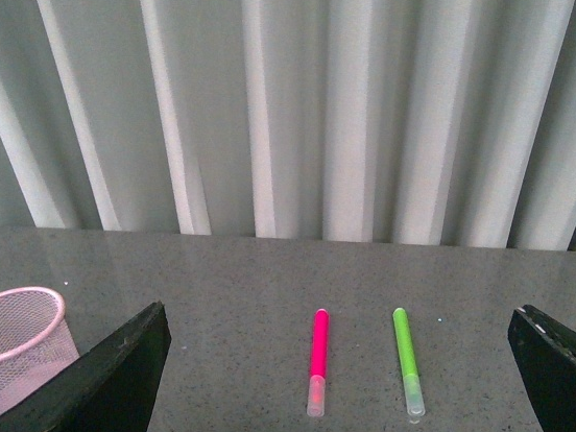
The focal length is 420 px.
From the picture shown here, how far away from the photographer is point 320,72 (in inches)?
22.16

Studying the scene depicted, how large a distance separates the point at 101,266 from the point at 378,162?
42.7cm

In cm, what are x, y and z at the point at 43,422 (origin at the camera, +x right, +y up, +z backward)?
(-3.7, -3.1, -6.3)

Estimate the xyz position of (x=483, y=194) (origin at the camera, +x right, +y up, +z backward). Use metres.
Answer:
(0.286, 0.031, -0.599)

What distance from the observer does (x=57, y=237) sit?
2.208ft

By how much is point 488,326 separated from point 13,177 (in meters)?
0.745

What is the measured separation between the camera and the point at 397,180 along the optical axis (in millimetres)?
631

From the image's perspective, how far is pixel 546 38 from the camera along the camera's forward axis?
1.549 feet

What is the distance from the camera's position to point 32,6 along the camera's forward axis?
55.2 centimetres

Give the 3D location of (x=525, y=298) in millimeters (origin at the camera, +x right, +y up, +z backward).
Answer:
(305, -107, -521)

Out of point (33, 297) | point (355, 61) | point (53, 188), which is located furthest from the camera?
point (53, 188)

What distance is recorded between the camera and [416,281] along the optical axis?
55.6cm

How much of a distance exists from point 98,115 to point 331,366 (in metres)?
0.458

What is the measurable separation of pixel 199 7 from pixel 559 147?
50.8 cm

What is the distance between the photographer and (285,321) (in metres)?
0.488

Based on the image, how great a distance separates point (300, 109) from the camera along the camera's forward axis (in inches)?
23.11

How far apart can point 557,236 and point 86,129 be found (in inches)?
27.61

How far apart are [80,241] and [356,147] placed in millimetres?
452

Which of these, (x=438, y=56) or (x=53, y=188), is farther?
(x=53, y=188)

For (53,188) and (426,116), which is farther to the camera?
(53,188)

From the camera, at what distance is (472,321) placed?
0.483 metres

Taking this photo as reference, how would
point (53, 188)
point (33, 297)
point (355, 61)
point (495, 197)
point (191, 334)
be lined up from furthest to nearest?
1. point (53, 188)
2. point (495, 197)
3. point (355, 61)
4. point (191, 334)
5. point (33, 297)

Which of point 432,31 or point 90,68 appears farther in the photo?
point 90,68
